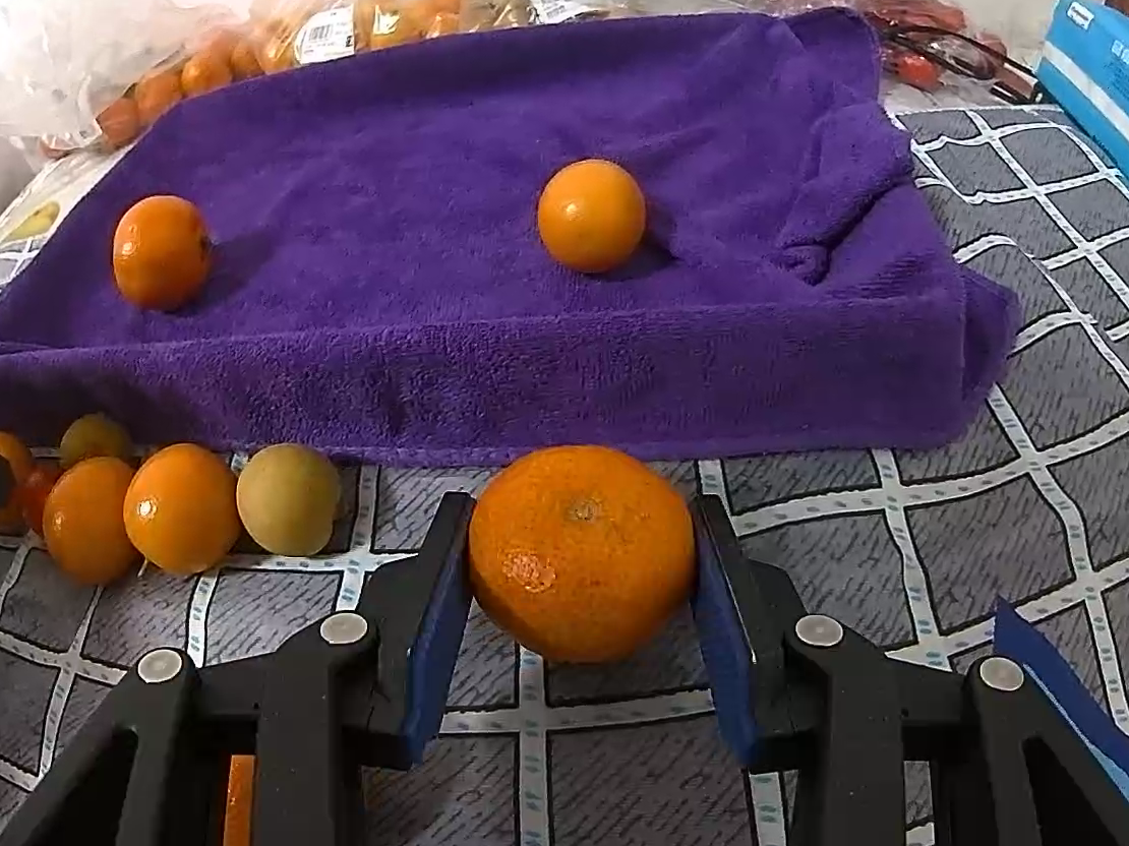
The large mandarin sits 9.3cm from the camera.
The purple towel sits 21.1cm from the camera.
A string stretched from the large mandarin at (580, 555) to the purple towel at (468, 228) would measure 14.4cm.
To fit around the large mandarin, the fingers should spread 3.8cm.
